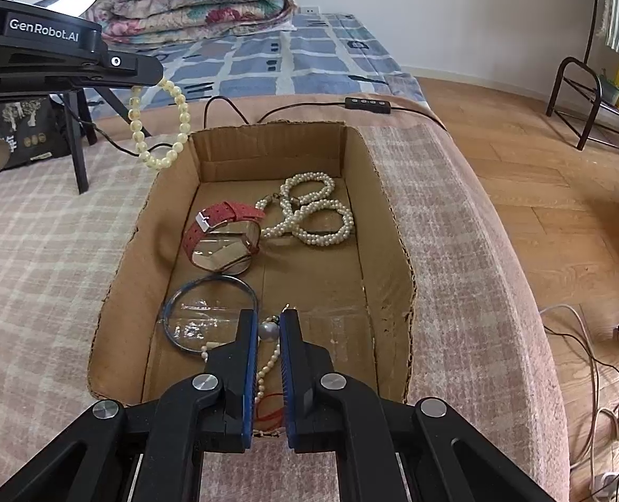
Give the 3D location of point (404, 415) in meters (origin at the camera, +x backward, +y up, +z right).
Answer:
(-0.068, -0.039, 0.024)

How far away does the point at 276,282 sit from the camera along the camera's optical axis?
0.245 meters

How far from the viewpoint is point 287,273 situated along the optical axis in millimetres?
250

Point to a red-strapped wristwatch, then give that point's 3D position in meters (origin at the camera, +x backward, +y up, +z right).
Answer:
(222, 228), at (-0.229, 0.016, -0.063)

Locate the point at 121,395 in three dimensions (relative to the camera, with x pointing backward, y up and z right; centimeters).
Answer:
(-15.5, -8.8, -10.8)

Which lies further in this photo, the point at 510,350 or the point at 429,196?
the point at 429,196

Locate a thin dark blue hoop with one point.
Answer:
[208,312]

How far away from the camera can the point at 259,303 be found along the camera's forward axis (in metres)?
0.232

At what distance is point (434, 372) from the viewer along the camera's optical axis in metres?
0.200

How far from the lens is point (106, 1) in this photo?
658 millimetres

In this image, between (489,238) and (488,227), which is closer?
(489,238)

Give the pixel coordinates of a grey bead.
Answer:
(268, 332)

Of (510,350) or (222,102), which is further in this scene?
(222,102)

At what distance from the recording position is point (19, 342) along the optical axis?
193mm

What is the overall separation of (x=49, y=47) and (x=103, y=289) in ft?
0.716

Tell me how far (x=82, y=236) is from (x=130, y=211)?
60mm

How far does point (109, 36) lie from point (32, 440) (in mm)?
1165

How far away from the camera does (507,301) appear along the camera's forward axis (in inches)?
8.66

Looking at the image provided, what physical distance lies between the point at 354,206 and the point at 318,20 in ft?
3.718

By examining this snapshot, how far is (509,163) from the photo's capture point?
94.4 centimetres
